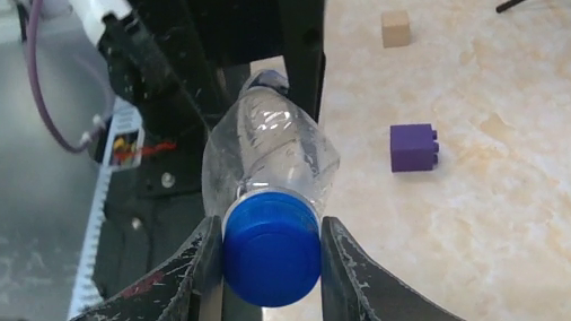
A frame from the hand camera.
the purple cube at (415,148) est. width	4 centimetres
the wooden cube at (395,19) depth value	58 centimetres
